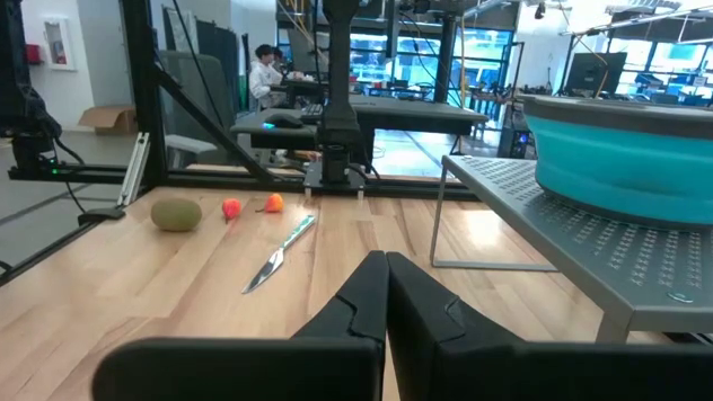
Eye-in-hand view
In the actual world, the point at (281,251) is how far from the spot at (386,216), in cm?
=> 22.9 centimeters.
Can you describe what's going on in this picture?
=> A black gripper reaches over a wooden tabletop where a knife, a brownish-green oval item that looks like a kiwi, and two small red and orange items are lying. To the right, a turquoise tub sits on a grey perforated rack. Behind the table is a bright workspace with equipment, large windows and a person in a white top.
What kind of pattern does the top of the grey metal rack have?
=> It is perforated with rows of small holes.
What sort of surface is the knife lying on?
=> It is lying on a light brown wooden tabletop.
